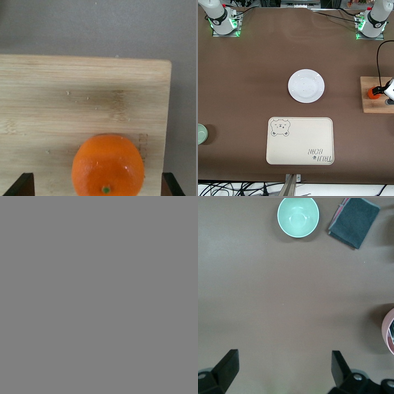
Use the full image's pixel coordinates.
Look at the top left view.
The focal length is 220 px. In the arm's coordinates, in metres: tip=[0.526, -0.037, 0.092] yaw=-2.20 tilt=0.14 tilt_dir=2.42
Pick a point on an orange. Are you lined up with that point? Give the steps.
Orange: at (108, 171)
Where the gripper would land: (101, 150)
Gap right in the picture ≈ 0.007 m
Gap up in the picture ≈ -0.015 m
Picture right, in the arm's axes = (cos(yaw), sin(yaw)) = (cos(-2.20), sin(-2.20)) = (-0.589, -0.808)
Picture up, in the arm's axes = (-sin(yaw), cos(yaw)) = (0.808, -0.589)
Move = gap right × picture right + gap up × picture up = 0.007 × (-0.589, -0.808) + (-0.015) × (0.808, -0.589) = (-0.016, 0.003) m
New position = tip + move = (0.526, -0.037) + (-0.016, 0.003) = (0.510, -0.034) m
Distance to move = √((-0.016)² + 0.003²) = 0.016 m
Lined up (within 0.02 m)? 0.016 < 0.02, so yes
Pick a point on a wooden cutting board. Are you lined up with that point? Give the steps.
Wooden cutting board: at (44, 116)
Where the gripper would land: (101, 150)
Gap right in the picture ≈ -0.067 m
Gap up in the picture ≈ 0.022 m
Picture right, in the arm's axes = (cos(yaw), sin(yaw)) = (cos(-2.20), sin(-2.20)) = (-0.589, -0.808)
Picture up, in the arm's axes = (-sin(yaw), cos(yaw)) = (0.808, -0.589)
Move = gap right × picture right + gap up × picture up = -0.067 × (-0.589, -0.808) + 0.022 × (0.808, -0.589) = (0.057, 0.041) m
New position = tip + move = (0.526, -0.037) + (0.057, 0.041) = (0.583, 0.004) m
Distance to move = √(0.057² + 0.041²) = 0.070 m
Lined up (within 0.02 m)? 0.070 ≥ 0.02, so no
